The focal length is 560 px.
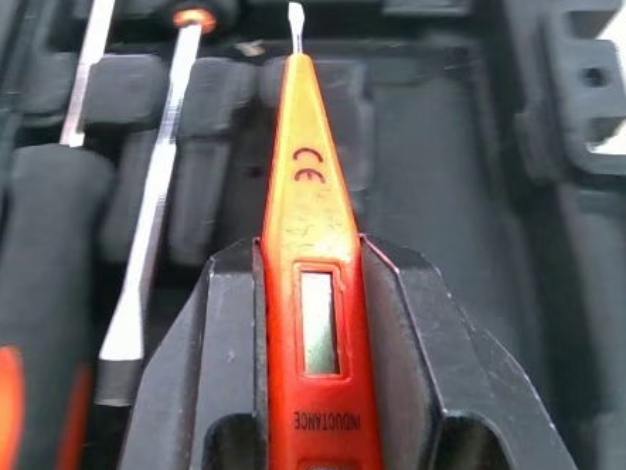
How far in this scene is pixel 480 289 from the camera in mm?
119

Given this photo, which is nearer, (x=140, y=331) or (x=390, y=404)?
(x=390, y=404)

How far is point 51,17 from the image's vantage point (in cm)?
13.3

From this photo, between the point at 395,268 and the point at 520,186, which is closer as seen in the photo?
the point at 395,268

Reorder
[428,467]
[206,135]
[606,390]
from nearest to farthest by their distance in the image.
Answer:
1. [428,467]
2. [606,390]
3. [206,135]

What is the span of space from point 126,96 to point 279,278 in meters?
0.063

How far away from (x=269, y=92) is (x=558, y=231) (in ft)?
0.216

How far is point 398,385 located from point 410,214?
6.1 cm

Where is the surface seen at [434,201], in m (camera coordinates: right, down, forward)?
(0.027, -0.007, 0.127)

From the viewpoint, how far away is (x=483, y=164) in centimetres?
12.9

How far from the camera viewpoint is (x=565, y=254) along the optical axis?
0.110 m

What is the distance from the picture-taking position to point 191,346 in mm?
69

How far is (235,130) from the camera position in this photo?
121 millimetres

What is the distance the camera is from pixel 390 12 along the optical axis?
5.55 inches

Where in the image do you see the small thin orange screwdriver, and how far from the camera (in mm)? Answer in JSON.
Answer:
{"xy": [308, 254], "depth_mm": 90}

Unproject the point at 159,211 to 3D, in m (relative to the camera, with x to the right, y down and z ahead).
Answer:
(-0.031, -0.005, 0.112)

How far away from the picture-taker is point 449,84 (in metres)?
0.138
